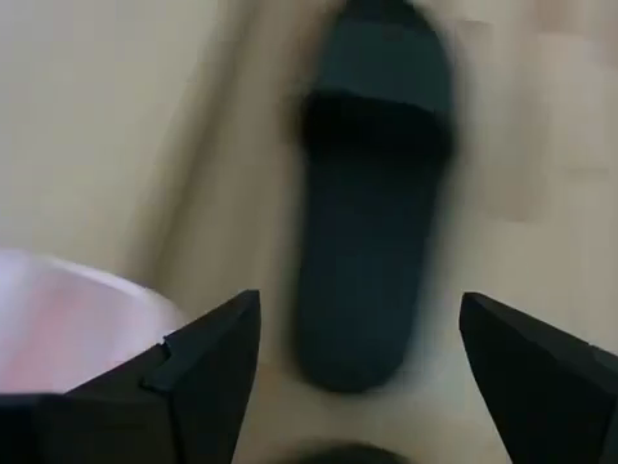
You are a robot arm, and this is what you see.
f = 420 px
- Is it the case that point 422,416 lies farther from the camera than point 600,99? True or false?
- false
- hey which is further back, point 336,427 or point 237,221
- point 237,221
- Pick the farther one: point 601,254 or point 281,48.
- point 281,48
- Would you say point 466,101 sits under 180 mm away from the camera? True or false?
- false
